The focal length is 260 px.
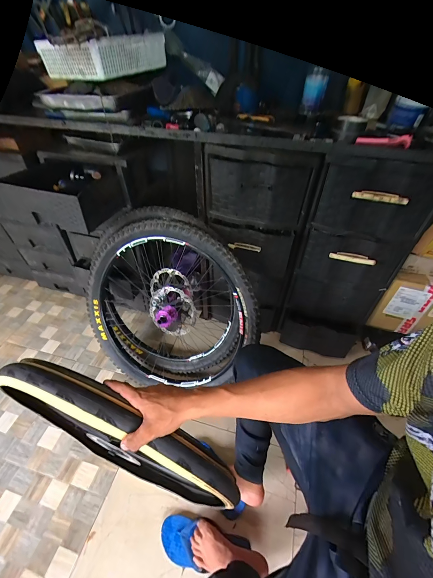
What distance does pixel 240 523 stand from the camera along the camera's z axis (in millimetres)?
804

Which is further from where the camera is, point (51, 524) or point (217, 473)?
point (51, 524)

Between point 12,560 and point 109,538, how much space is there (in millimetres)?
284

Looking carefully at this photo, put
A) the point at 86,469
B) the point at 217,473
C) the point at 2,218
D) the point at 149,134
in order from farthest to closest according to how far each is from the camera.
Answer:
the point at 2,218 → the point at 86,469 → the point at 149,134 → the point at 217,473

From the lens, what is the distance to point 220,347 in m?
0.975

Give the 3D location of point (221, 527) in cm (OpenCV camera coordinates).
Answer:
(1.6, 72.5, 79.4)

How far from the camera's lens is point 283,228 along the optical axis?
87.8 centimetres

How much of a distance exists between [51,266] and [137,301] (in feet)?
1.584

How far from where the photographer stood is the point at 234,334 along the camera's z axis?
3.144 ft

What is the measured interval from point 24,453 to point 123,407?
836 millimetres

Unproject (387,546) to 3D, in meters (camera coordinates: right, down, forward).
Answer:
(0.208, 0.313, 0.318)

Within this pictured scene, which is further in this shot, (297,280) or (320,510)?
(297,280)

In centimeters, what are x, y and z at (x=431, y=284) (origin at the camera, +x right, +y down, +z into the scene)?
(73.1, -1.4, 88.6)

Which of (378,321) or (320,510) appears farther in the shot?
(378,321)

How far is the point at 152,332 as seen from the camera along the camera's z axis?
1.283 meters

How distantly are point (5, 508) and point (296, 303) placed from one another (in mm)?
1221

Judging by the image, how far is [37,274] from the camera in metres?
1.467

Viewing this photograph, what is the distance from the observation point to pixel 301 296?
3.502 ft

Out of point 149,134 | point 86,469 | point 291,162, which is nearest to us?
point 291,162

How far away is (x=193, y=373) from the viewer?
3.595ft

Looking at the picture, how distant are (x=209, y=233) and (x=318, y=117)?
1.663 ft

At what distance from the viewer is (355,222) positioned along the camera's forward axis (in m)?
0.780

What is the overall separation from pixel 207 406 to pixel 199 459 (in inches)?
5.08
